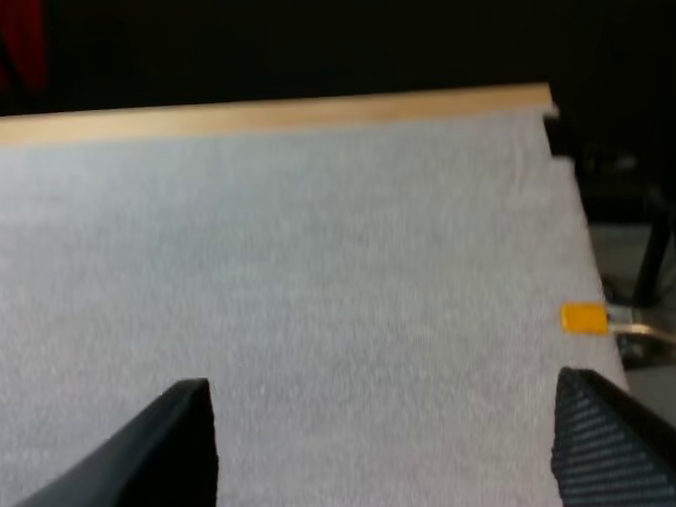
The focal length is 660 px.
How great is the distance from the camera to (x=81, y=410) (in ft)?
1.773

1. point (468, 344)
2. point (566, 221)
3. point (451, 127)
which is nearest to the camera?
point (468, 344)

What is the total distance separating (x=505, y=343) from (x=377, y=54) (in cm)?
87.5

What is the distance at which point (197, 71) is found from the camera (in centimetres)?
132.5

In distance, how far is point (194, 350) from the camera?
22.42 inches

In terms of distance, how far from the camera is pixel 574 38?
1.274 m

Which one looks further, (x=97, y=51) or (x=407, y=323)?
(x=97, y=51)

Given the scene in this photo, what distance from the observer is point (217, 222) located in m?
0.681

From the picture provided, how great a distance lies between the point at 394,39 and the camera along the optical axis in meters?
1.277

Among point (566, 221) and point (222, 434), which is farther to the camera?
point (566, 221)

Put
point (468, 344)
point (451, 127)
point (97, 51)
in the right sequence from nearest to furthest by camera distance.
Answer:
point (468, 344) < point (451, 127) < point (97, 51)

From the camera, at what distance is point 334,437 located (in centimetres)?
49.7

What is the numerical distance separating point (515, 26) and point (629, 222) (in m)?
0.563

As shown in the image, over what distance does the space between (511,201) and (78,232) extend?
1.449 feet

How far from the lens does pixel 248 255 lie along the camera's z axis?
25.33 inches

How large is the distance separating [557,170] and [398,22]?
701mm

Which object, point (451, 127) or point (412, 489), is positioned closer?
point (412, 489)

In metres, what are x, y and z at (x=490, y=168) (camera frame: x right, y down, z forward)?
(0.159, -0.089, 0.695)

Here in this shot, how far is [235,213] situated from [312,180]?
91 mm

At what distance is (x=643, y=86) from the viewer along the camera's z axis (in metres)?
1.290

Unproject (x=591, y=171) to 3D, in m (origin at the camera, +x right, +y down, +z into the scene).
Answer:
(0.270, -0.088, 0.711)

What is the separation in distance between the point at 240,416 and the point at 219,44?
0.960 m

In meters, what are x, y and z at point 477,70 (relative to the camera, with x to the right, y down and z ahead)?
(0.266, -0.351, 1.278)
